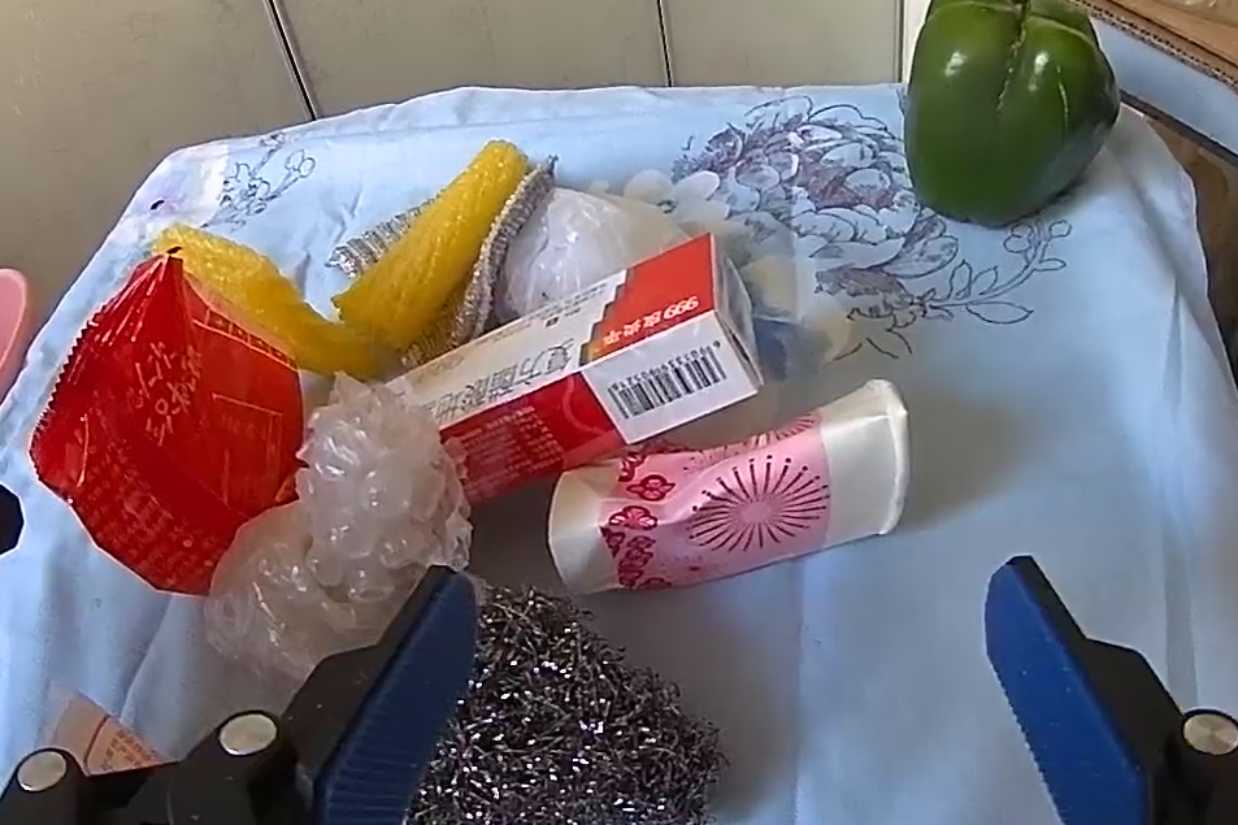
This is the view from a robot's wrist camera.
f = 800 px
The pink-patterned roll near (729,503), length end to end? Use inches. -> Estimated 3.3 inches.
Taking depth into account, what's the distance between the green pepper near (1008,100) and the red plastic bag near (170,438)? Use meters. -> I get 0.260 meters.
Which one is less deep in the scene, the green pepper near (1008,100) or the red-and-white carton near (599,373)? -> The red-and-white carton, it seems.
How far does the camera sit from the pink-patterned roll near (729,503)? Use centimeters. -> Estimated at 17.2 centimeters.
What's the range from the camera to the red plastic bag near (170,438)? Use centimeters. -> 15.9 centimeters, roughly.
